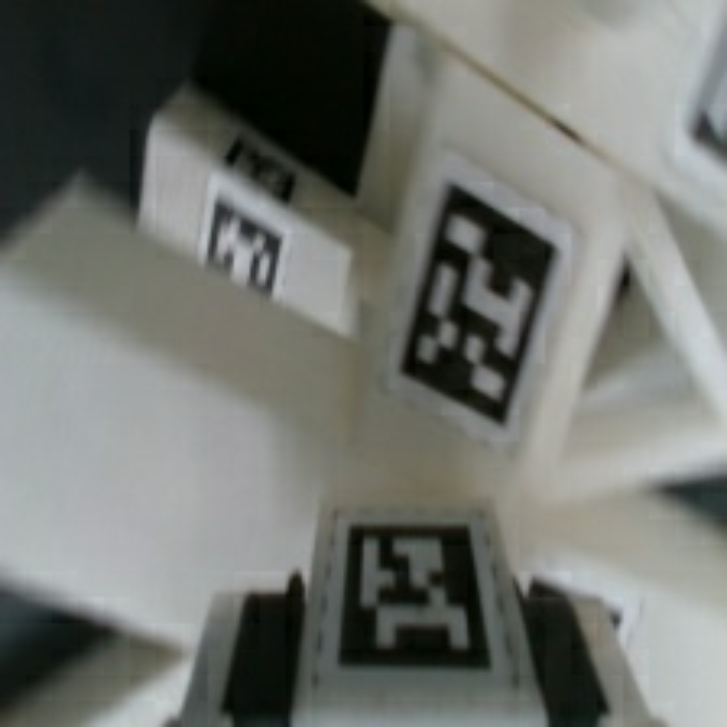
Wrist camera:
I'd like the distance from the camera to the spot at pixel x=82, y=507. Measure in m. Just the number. 0.088
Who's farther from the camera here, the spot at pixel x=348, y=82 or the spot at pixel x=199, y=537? spot at pixel x=348, y=82
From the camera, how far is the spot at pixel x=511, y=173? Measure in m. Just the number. 0.080
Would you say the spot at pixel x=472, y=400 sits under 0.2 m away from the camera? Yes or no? Yes
